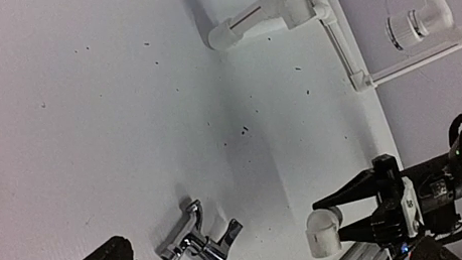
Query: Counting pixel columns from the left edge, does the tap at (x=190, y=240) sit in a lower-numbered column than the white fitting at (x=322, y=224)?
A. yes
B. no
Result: A. yes
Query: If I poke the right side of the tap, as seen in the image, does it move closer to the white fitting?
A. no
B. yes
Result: A. no
